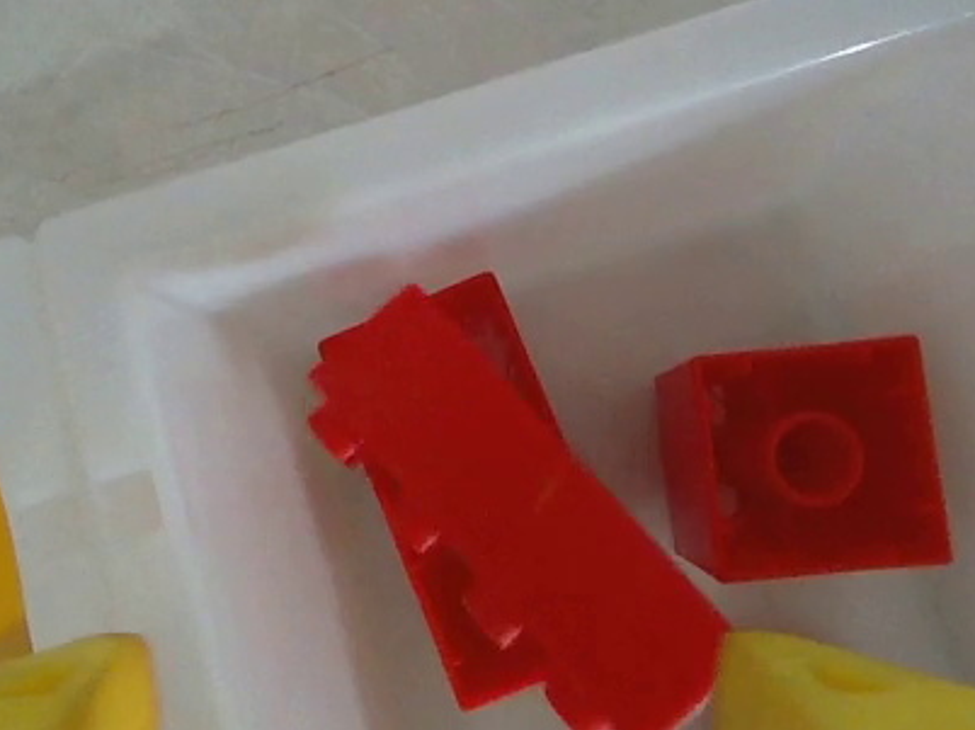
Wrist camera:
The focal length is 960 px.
Tell me the gap between the fingertips and the long red brick near column 515, row 517.
0.032 meters
Say whether the arm needs to shift left or right to align with the square red brick near column 806, row 457.
A) left
B) right
B
I need the approach-axis distance from the fingertips to the square red brick near column 806, row 457.
A) 0.033 meters
B) 0.103 meters
C) 0.048 meters
D) 0.070 meters
C
